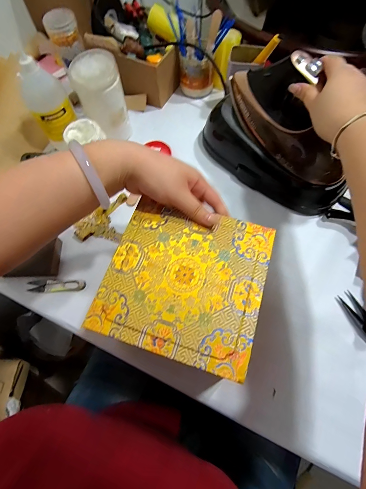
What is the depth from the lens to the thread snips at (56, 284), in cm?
45.3
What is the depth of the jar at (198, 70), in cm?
60.1
